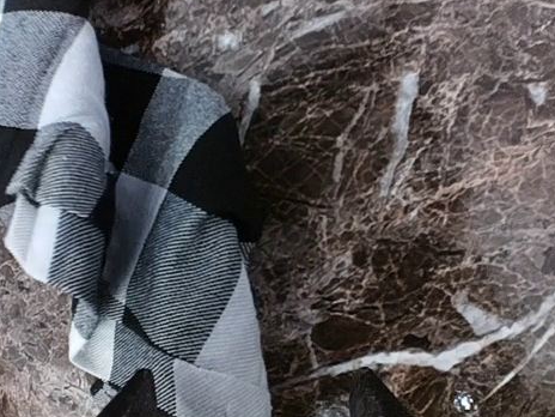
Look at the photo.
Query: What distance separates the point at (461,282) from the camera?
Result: 119 mm.
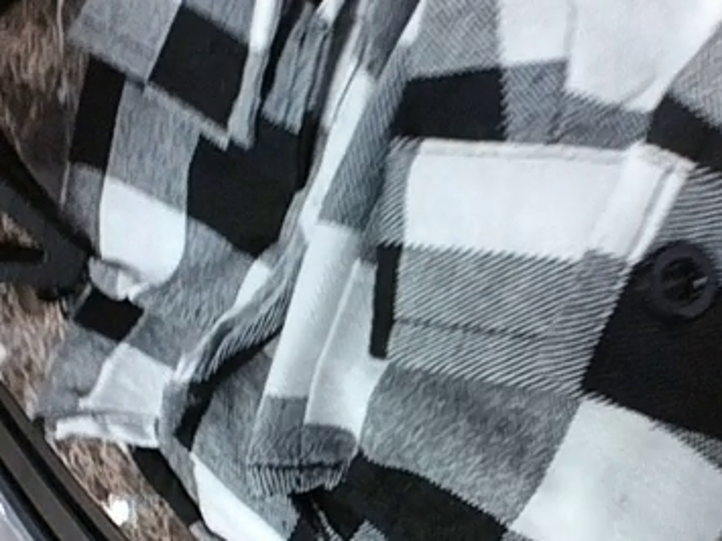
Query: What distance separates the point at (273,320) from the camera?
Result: 168 mm.
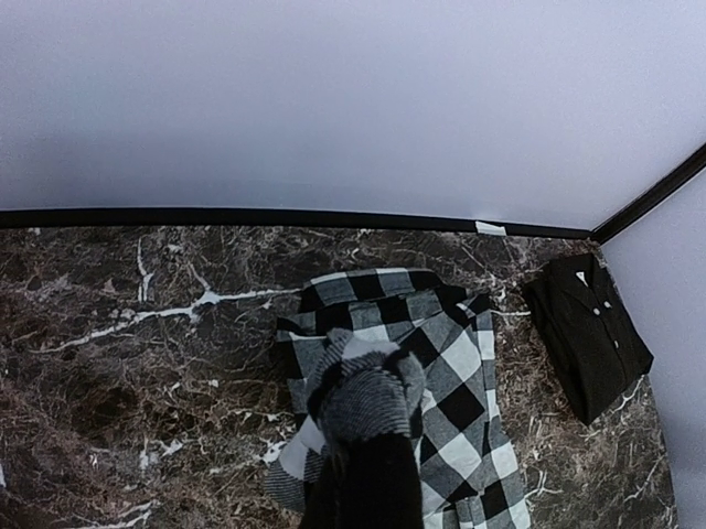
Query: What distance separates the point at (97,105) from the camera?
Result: 261 mm.
